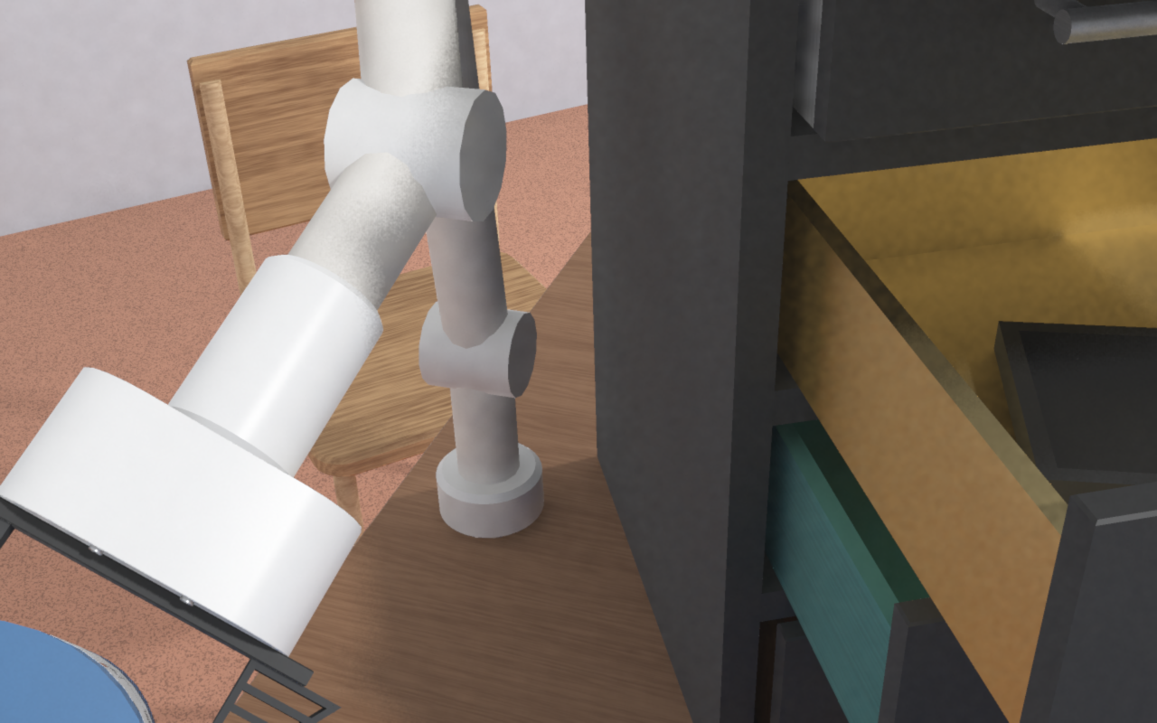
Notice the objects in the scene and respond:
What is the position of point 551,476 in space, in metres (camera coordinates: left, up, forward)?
(0.018, -0.078, 0.875)

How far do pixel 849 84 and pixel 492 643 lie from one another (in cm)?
41.9

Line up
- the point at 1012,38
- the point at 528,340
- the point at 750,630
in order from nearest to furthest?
the point at 1012,38 < the point at 750,630 < the point at 528,340

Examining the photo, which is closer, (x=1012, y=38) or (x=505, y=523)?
(x=1012, y=38)

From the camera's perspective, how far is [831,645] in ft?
1.740

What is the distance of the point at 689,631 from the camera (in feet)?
2.186

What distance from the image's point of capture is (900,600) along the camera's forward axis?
57.5 cm

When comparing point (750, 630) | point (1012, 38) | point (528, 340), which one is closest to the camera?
point (1012, 38)

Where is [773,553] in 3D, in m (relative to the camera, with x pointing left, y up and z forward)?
(-0.090, -0.089, 0.596)

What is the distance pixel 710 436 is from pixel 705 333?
4.7 cm

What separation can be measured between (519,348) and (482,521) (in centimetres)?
12.0

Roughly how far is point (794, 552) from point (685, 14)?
232mm

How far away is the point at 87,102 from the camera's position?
122.79 inches

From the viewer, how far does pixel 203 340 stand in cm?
272.7

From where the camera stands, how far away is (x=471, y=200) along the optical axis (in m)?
0.502

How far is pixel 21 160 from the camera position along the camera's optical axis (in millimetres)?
3110

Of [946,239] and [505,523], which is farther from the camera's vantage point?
[505,523]

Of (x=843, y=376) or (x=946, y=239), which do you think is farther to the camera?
(x=946, y=239)

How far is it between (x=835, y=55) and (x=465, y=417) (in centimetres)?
40.6

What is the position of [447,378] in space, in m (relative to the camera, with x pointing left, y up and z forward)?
(0.078, -0.010, 0.769)

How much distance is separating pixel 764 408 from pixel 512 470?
1.032ft

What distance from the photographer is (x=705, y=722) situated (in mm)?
657

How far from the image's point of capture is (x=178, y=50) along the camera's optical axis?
3163 millimetres
